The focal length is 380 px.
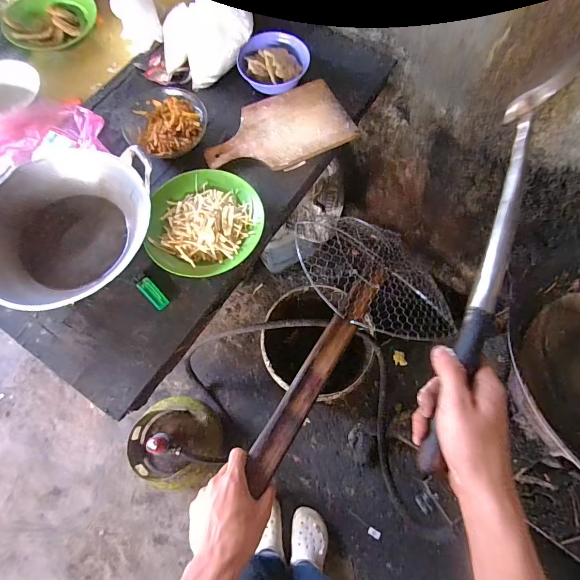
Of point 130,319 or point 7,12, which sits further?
point 7,12

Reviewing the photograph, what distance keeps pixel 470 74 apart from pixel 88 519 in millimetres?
1728

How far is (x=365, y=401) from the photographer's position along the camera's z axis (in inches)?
54.09

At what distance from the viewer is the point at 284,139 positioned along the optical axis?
77.5cm

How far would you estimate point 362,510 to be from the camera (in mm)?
1300

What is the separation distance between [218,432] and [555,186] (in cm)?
118.7

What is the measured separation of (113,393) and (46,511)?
3.500 ft

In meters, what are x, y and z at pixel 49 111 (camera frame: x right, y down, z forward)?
(-0.529, -0.392, 0.827)

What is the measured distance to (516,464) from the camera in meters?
0.762

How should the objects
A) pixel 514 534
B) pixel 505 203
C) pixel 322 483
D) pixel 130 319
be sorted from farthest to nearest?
pixel 322 483 → pixel 130 319 → pixel 505 203 → pixel 514 534

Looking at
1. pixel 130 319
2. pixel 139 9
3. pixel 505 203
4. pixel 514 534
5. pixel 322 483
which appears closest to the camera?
pixel 514 534

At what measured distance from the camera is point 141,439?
3.639ft

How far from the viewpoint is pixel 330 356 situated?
55.0 cm

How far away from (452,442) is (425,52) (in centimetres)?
88.0

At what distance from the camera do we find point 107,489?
130.3 cm

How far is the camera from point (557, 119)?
2.633 ft

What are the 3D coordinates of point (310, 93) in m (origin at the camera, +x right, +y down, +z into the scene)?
(0.045, -0.436, 0.835)

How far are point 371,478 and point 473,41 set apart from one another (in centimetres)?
130.6

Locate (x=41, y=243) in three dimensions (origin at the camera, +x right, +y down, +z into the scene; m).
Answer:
(-0.462, -0.087, 0.698)

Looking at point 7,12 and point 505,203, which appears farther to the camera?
point 7,12

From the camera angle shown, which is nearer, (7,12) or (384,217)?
(7,12)

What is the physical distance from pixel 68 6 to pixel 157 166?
2.211 ft

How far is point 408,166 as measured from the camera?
3.832 ft
